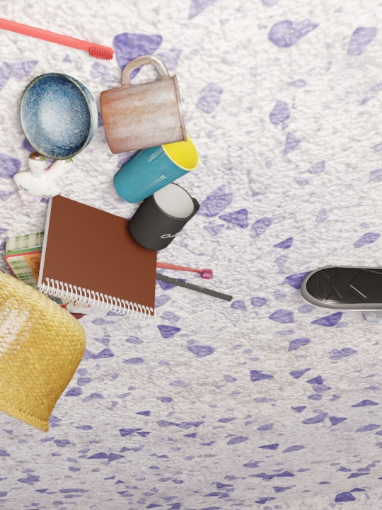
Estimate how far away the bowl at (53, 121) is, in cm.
88.1
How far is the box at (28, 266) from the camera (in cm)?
120.9
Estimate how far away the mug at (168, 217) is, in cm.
107.1
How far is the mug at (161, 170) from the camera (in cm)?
97.7
